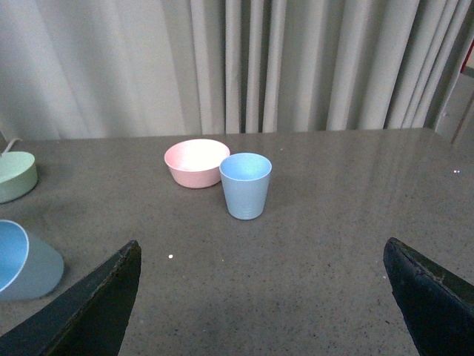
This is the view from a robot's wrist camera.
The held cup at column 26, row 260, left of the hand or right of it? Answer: left
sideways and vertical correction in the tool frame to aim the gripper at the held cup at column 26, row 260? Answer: 224 millimetres to the left, 150 millimetres down
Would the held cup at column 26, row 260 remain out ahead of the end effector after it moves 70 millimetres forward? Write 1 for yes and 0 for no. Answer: 1
